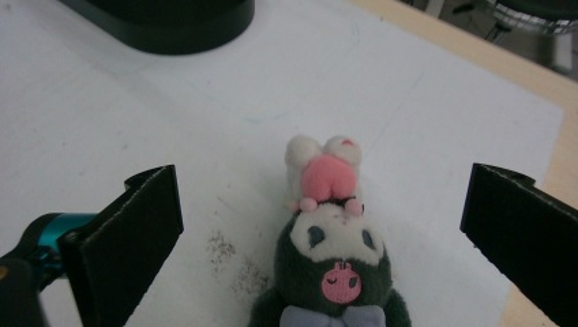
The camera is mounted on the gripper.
Prompt: The surface at column 555, row 230 and the surface at column 209, row 145: distance?
a. 44 cm
b. 20 cm
Response: b

Prompt: Report the depth value at the surface at column 401, row 279.
a. 19 cm
b. 10 cm
c. 5 cm
Response: a

Prompt: What's the depth of the surface at column 555, row 230 in this frame?
a. 12 cm
b. 6 cm
Response: b

Prompt: hey which is further back, the surface at column 550, row 141 or the surface at column 221, row 203
a. the surface at column 550, row 141
b. the surface at column 221, row 203
Response: a

